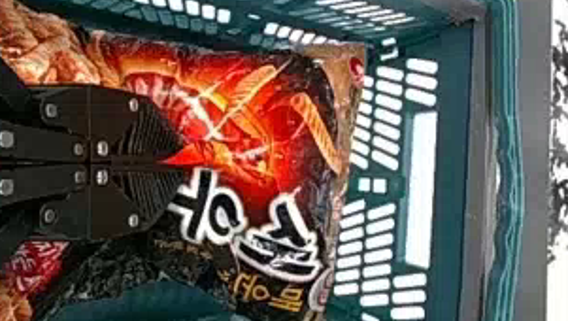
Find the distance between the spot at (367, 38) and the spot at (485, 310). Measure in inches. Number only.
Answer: 6.7
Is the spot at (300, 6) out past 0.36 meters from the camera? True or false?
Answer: False.
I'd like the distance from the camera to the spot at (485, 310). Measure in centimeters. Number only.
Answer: 18.7
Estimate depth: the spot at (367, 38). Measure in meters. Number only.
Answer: 0.256
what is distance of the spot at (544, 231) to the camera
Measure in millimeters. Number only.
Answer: 1899
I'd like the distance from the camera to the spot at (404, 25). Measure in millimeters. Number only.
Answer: 226
